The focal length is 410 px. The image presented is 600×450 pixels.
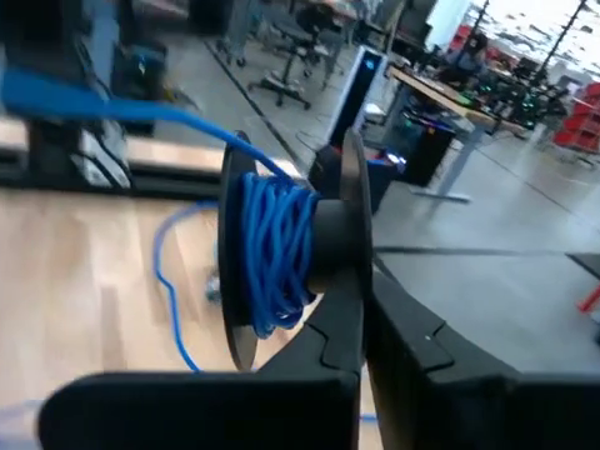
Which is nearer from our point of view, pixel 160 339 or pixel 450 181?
pixel 160 339

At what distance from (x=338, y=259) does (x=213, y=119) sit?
118.75 inches

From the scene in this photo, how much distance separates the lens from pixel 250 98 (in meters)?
3.661

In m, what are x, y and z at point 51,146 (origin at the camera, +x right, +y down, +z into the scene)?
(-0.297, -0.094, 0.494)

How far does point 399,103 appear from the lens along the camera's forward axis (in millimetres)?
3336

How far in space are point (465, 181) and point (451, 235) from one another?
1312mm

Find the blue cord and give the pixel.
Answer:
(271, 255)

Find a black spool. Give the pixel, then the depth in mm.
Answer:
(344, 238), 119 mm

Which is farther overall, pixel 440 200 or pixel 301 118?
pixel 301 118

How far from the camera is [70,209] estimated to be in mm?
481

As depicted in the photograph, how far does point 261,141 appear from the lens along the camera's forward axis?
2.928 metres

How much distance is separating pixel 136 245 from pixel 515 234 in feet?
10.454

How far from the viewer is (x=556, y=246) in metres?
3.098

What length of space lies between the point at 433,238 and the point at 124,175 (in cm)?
227.6

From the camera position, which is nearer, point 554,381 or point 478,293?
point 554,381

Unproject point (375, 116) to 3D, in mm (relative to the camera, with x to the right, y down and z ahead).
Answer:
(676, -961, 3511)

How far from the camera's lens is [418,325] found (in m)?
0.071

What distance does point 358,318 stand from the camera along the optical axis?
2.91 inches

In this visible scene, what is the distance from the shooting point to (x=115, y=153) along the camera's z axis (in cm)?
54.4
